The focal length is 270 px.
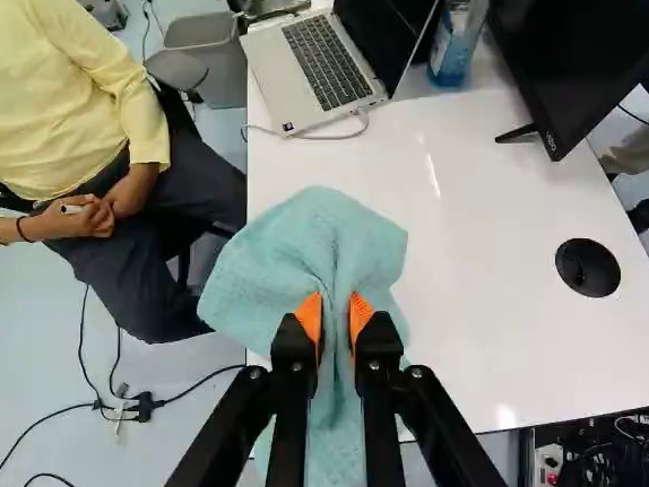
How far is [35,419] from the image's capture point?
1105 mm

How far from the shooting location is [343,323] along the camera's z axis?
0.573 ft

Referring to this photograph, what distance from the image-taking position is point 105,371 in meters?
1.15

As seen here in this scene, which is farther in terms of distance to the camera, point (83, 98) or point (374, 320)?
point (83, 98)

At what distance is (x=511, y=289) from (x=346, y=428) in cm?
32.0

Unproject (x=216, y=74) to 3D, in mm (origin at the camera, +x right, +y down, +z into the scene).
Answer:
(-563, -885, 1468)

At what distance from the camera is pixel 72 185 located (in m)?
0.67

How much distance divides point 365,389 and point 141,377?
1.38m

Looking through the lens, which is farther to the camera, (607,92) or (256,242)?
(607,92)

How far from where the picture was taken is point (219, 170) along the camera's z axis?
2.392ft

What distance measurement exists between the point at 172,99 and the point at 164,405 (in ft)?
3.70

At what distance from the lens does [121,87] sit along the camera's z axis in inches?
26.14

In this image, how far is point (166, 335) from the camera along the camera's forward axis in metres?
0.67

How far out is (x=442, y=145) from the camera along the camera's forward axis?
481mm

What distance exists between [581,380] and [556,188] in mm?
287

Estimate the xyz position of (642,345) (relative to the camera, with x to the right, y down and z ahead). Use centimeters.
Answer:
(41.2, 13.1, 32.0)

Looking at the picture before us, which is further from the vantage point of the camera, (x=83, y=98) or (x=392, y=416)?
(x=83, y=98)
